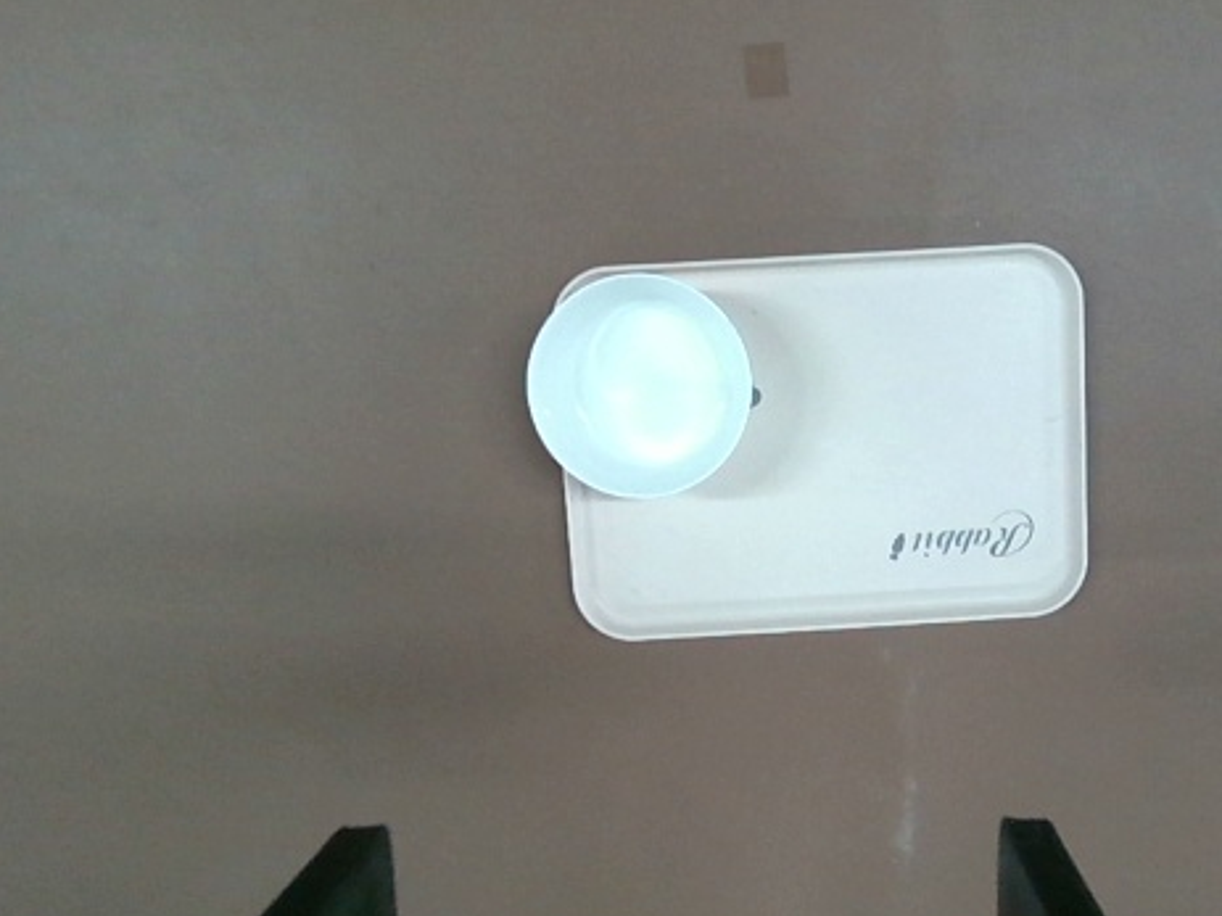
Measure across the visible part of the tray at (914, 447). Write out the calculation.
Real size ≈ 21.8 cm
Edges: (816, 258), (836, 627)
Size in pixels = √((836 − 816)² + (627 − 258)²) = 370 px
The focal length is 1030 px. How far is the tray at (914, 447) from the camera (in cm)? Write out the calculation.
Distance = focal length × real size ÷ size in pixels = 1030 × 21.8 ÷ 370 = 60.7 cm
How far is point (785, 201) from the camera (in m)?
0.58
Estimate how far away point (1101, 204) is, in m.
0.59
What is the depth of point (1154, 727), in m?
0.63
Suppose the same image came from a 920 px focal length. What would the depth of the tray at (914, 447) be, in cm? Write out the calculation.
Distance = focal length × real size ÷ size in pixels = 920 × 21.8 ÷ 370 = 54.2 cm
